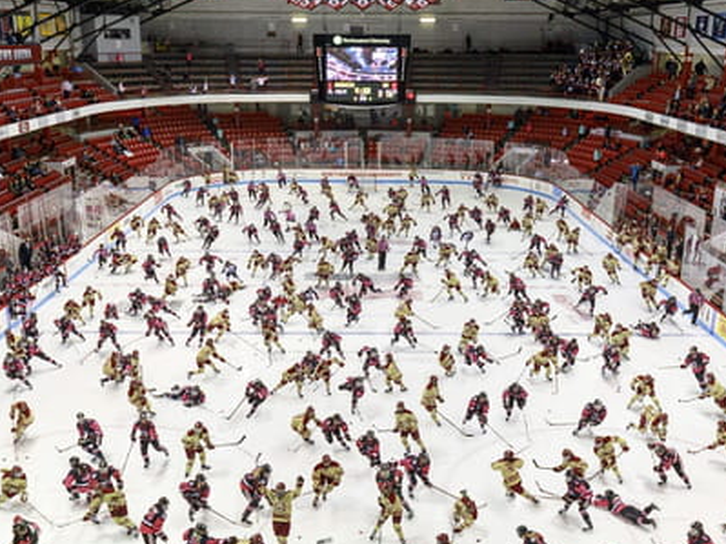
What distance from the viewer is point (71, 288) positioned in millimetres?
23398

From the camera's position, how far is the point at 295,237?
88.2 ft

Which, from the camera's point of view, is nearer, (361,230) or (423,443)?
(423,443)

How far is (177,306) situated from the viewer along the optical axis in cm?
2189

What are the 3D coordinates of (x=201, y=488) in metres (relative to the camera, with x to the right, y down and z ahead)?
(-2.27, 3.05, 11.54)

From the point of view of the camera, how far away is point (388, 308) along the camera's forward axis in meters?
22.0

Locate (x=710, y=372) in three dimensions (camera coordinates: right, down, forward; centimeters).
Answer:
(735, 215, 1772)

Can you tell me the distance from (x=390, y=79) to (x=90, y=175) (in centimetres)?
1350

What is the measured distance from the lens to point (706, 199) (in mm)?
29913

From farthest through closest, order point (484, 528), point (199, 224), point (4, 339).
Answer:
1. point (199, 224)
2. point (4, 339)
3. point (484, 528)

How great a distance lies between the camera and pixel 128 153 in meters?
40.0

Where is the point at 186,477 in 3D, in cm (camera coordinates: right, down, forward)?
(-281, 329, 1311)

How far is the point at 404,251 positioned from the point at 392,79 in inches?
496

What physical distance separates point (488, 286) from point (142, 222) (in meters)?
14.0

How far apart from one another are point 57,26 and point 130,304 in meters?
25.0

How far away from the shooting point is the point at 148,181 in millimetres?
34002

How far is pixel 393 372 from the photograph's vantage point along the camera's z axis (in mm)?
15801

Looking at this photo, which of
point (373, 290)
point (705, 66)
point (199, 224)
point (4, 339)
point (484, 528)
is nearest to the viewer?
point (484, 528)

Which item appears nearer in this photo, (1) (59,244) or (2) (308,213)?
(1) (59,244)

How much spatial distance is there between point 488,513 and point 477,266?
12.3m

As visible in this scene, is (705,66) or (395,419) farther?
(705,66)

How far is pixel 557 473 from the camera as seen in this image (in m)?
13.4

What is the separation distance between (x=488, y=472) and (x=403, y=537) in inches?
110
